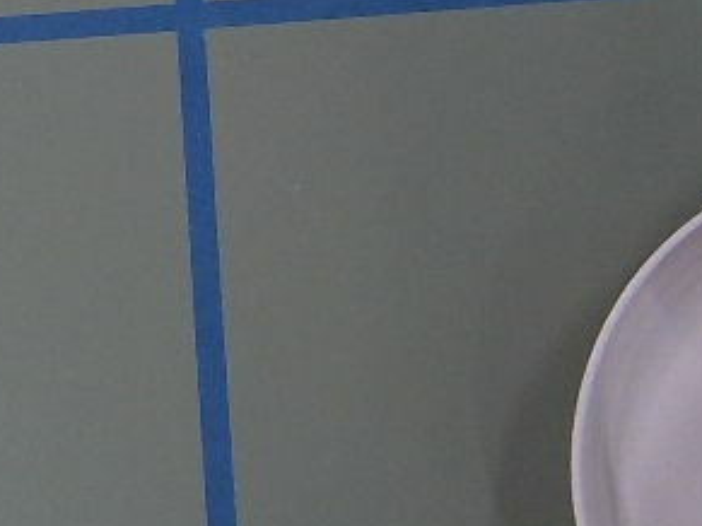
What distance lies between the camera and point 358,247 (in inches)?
15.42

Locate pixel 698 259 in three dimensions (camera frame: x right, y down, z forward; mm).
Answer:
(112, -2, 385)

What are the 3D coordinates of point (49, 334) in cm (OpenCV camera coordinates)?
(-10.4, 2.5, 38.3)

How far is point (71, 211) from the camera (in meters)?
0.383

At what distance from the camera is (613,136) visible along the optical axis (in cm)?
39.8

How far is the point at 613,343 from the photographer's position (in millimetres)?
378

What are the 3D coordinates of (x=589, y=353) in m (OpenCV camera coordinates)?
(0.079, 0.030, 0.397)

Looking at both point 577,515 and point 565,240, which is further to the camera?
point 565,240

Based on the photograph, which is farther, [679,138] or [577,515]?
[679,138]

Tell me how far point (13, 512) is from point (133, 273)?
0.299 ft

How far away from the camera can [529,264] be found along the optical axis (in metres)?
0.396

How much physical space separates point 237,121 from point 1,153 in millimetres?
84

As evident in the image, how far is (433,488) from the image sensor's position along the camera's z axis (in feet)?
1.289

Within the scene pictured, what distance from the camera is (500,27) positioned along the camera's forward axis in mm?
396

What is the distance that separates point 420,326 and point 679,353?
0.276 feet

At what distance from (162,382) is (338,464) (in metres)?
0.066

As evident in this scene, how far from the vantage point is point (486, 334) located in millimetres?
395

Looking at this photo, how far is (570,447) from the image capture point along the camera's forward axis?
0.396 m

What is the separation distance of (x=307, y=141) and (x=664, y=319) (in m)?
0.131

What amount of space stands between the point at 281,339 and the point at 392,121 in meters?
0.085
